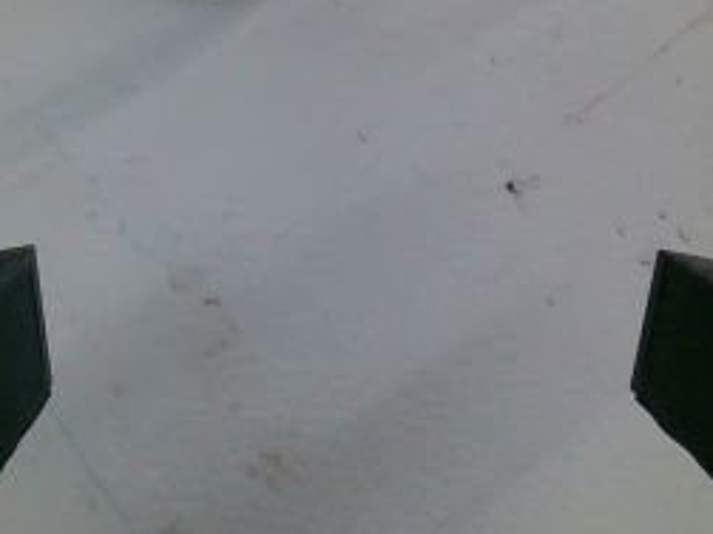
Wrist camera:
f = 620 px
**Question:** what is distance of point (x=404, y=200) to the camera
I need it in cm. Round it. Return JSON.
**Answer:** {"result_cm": 22}

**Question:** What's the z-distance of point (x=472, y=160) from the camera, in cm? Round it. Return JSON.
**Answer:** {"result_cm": 23}

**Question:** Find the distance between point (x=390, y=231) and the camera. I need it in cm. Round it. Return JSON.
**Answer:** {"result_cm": 22}

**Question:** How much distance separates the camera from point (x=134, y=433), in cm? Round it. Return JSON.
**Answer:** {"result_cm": 18}

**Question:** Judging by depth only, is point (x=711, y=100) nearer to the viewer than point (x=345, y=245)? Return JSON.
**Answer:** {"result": false}

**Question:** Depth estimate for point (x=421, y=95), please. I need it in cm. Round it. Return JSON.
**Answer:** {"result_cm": 24}

